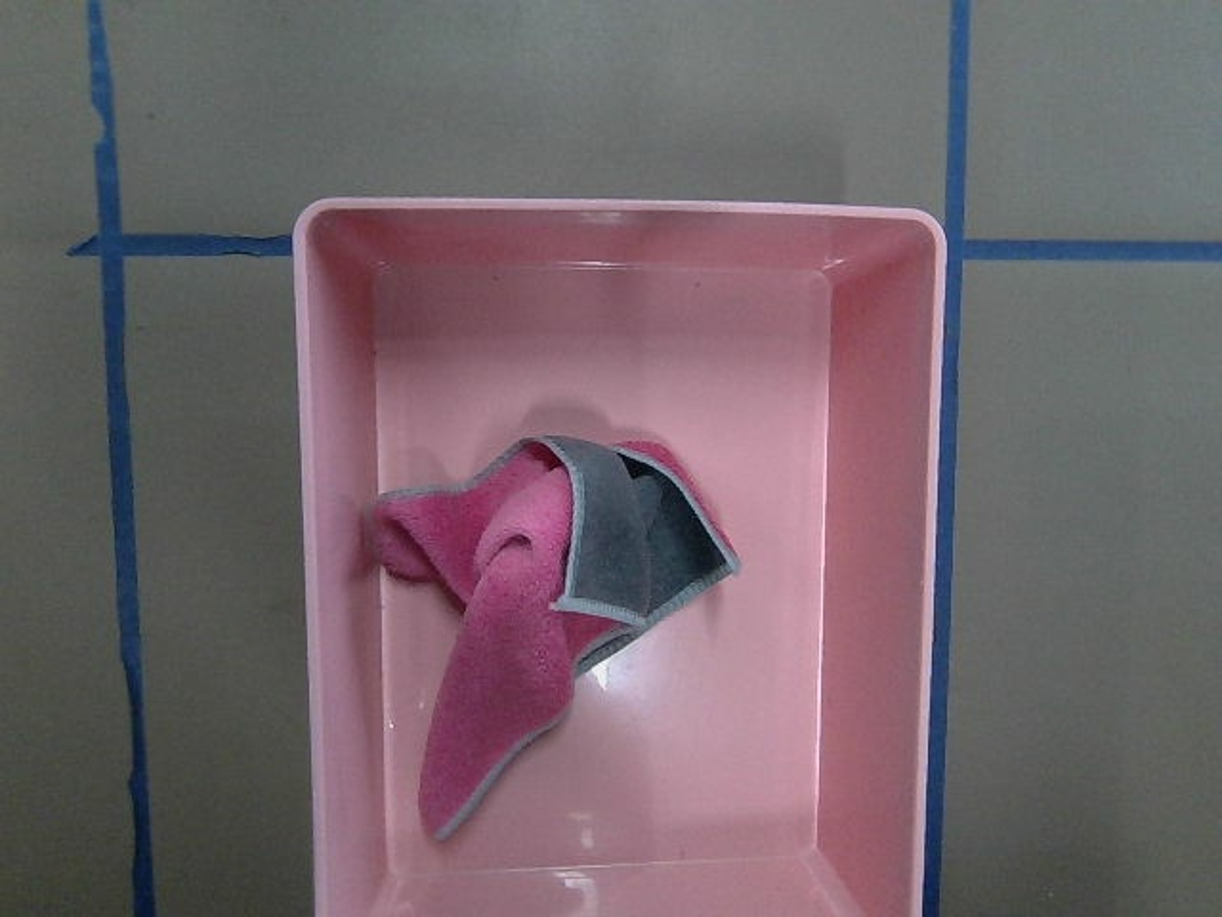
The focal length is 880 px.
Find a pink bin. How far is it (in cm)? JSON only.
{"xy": [732, 772], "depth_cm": 45.1}
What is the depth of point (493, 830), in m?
0.440
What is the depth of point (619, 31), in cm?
42.1
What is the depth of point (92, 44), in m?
0.397
